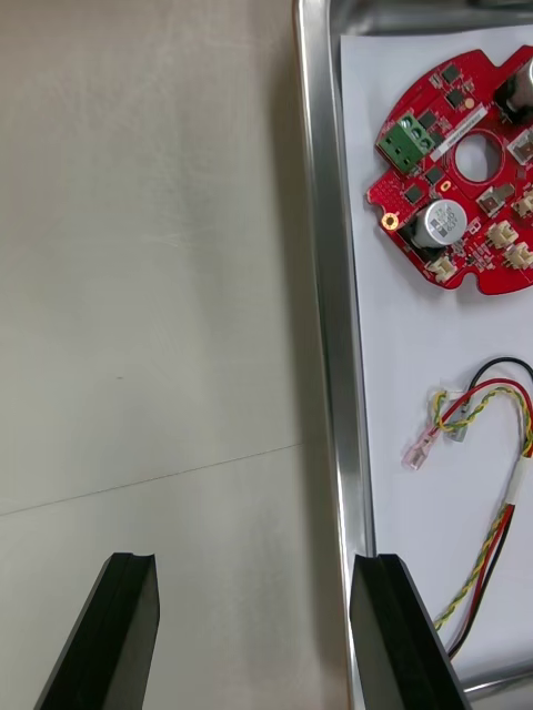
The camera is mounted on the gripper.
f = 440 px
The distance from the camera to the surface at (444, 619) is 8.7 inches.
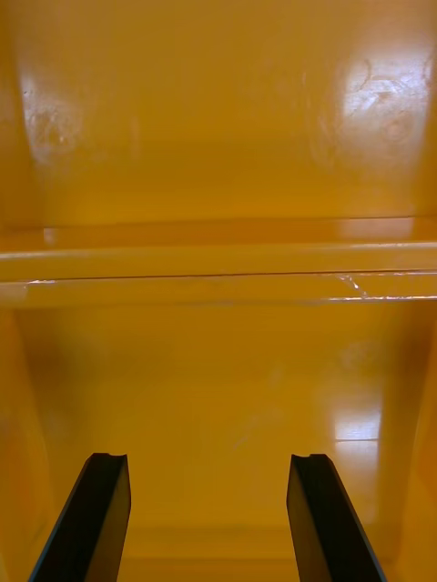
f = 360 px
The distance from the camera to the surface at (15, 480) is 10.1 inches.
